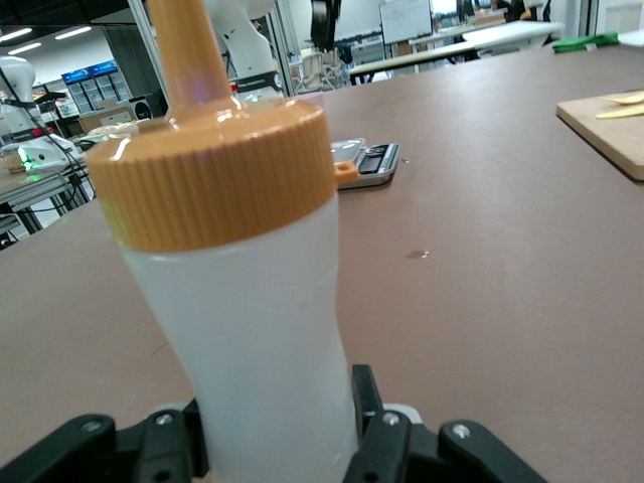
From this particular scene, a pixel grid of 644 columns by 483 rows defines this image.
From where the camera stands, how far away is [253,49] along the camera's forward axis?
3.553 feet

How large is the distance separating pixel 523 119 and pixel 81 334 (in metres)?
0.71

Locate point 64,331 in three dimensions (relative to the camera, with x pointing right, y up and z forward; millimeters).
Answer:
(-245, -83, 363)

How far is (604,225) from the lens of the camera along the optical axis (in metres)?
0.33

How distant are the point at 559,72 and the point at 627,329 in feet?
3.19

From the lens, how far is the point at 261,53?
1.10 metres

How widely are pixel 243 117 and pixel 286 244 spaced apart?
0.082 feet

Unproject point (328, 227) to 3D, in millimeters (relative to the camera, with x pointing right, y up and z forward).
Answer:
(1, 3, 86)

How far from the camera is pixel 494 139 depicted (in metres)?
0.60

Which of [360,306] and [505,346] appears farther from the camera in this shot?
[360,306]

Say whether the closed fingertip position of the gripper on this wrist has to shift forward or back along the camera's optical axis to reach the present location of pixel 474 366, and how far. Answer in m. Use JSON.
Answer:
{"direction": "forward", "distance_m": 0.061}

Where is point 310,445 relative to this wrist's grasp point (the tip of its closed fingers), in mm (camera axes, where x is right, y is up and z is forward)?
(7, 7, -63)

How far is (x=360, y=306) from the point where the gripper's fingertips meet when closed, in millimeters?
142

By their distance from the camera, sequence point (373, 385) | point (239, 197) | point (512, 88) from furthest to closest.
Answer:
point (512, 88) → point (373, 385) → point (239, 197)

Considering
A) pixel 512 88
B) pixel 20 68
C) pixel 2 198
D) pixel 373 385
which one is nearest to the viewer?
pixel 373 385

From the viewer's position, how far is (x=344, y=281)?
33.7 cm

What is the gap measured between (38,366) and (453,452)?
0.35 m

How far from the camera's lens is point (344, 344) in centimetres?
26.7

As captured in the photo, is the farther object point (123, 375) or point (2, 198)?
point (2, 198)

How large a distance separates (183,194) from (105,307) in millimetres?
384

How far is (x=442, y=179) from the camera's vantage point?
0.50m

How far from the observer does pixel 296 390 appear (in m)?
0.09

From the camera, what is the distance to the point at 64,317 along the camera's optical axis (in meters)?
0.39

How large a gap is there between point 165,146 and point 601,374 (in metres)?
0.24

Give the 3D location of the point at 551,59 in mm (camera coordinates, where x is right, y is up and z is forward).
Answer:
(691, 557, 1170)

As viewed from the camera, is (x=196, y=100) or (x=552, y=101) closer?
(x=196, y=100)

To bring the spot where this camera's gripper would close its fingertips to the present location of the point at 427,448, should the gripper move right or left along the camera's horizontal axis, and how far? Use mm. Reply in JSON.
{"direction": "right", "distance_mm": 40}
